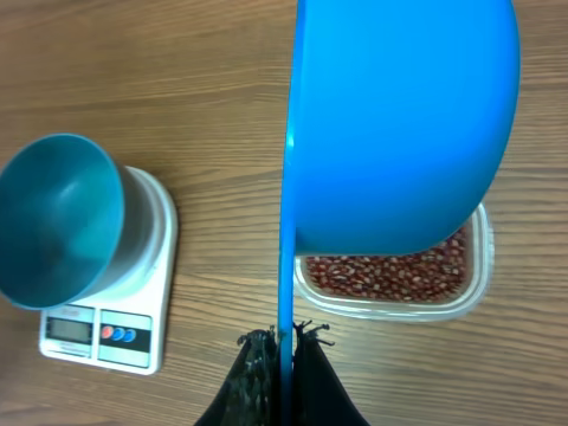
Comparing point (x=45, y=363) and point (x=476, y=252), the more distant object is point (x=45, y=363).
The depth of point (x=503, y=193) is 35.3 cm.
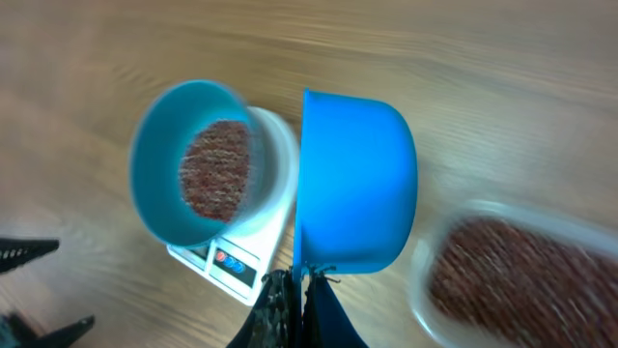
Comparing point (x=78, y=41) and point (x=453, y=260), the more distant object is point (x=78, y=41).
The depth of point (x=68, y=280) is 52.4 cm.
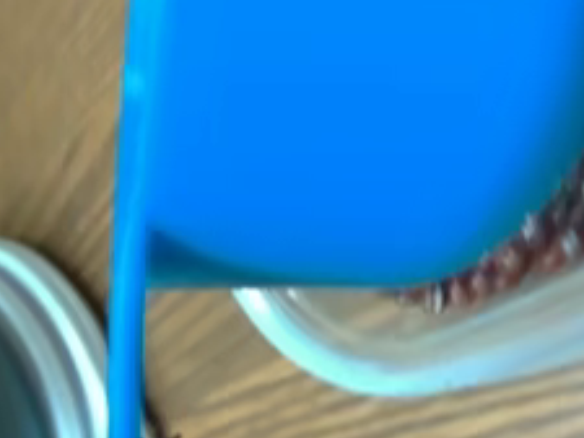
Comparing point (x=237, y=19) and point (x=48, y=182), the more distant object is point (x=48, y=182).
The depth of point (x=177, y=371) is 33.4 cm.
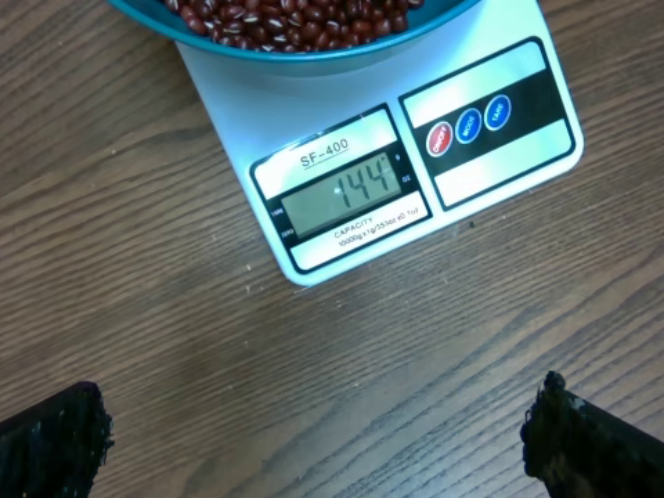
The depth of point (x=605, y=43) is 22.1 cm.
